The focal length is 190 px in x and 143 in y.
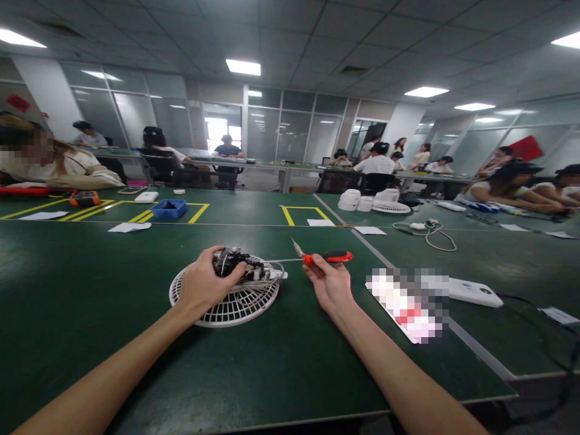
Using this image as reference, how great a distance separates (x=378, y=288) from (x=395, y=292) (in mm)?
33

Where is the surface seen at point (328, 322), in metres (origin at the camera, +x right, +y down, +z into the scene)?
(0.070, 0.254, 0.337)

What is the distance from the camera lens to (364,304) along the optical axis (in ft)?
1.280

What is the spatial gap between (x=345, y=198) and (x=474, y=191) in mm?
1620

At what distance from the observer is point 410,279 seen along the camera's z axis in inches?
18.32

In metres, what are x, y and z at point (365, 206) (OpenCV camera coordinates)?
(0.405, -0.078, 1.052)

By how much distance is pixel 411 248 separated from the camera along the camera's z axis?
66.4 cm

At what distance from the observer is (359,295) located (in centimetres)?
41.2

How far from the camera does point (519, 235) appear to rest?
0.962 meters

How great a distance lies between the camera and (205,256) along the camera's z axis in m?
0.329

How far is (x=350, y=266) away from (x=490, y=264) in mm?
497

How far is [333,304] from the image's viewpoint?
0.307 metres

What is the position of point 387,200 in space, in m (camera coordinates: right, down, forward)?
(0.524, -0.117, 1.060)

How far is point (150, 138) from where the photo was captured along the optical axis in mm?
2178

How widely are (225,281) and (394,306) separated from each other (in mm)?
345

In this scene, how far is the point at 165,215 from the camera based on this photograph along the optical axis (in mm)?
704
